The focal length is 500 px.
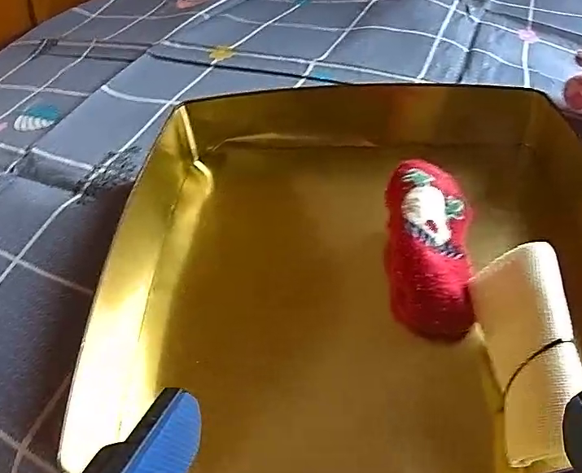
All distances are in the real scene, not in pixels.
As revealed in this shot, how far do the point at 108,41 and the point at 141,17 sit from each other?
78 millimetres

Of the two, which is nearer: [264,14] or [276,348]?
[276,348]

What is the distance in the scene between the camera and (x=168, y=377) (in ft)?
0.808

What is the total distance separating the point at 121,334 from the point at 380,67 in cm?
34.6

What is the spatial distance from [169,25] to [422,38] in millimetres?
312

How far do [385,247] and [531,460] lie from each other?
0.156 meters

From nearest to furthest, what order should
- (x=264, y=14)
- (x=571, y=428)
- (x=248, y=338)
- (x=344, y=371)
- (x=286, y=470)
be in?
1. (x=571, y=428)
2. (x=286, y=470)
3. (x=344, y=371)
4. (x=248, y=338)
5. (x=264, y=14)

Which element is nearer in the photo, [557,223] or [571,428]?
[571,428]

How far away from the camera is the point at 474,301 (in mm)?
234

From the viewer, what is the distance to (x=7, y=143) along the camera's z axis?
1.405 feet

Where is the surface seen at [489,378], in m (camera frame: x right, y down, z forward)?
(0.096, 0.070, 0.224)

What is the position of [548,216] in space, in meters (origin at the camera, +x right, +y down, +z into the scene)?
(0.168, -0.014, 0.298)

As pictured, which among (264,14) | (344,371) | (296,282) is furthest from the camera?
(264,14)

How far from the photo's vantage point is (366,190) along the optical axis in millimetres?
334

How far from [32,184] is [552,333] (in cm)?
38.5

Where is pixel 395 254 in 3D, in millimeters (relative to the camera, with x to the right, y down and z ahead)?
(54, 9, 254)

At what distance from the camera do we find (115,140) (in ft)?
1.339

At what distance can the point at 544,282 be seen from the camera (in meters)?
0.203

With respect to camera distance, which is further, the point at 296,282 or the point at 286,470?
the point at 296,282

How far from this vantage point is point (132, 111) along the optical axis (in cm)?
43.9

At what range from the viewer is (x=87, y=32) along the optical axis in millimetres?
609

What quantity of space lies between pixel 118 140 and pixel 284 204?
0.176 metres

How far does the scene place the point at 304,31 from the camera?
0.543 m
